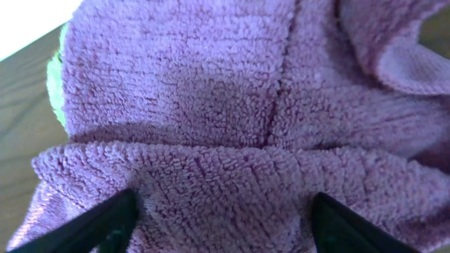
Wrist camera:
In which direction and by how much should the end effector translate sideways to align with the cloth at x=250, y=104?
1.1 centimetres right
How far must you still advance to be level with the cloth at x=250, y=104?
1.3 centimetres
How much up-down offset separates the cloth at x=250, y=104 from the TCP's approach line in the tool frame?
4.1 centimetres up
